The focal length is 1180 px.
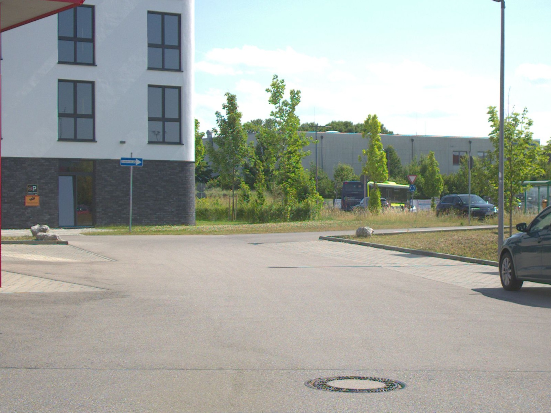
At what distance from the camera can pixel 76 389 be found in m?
8.93

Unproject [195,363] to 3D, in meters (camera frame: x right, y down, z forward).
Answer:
(-0.68, 1.32, 10.01)

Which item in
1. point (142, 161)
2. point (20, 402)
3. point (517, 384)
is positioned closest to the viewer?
point (20, 402)

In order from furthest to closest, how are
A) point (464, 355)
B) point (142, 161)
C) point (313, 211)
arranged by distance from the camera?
point (313, 211), point (142, 161), point (464, 355)

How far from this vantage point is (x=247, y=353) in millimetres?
10654

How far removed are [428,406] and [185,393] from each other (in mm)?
1801

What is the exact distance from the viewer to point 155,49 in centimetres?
5092

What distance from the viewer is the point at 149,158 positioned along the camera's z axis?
4269 cm

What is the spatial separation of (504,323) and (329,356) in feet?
11.6

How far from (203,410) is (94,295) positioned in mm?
8055

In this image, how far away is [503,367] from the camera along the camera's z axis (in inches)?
396

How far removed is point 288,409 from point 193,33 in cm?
4486

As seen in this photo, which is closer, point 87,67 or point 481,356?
point 481,356

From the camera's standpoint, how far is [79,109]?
162 feet

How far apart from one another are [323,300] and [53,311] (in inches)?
149

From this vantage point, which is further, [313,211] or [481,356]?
[313,211]

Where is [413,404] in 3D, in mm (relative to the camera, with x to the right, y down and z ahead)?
(969, 1383, 8295)

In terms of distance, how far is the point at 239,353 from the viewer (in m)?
10.7

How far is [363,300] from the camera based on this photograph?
1576 cm

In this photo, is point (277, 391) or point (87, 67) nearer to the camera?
point (277, 391)

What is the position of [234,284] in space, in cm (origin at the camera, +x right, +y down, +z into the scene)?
(-63, 120, 1831)

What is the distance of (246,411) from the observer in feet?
26.3

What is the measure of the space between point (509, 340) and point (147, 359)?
3.79m
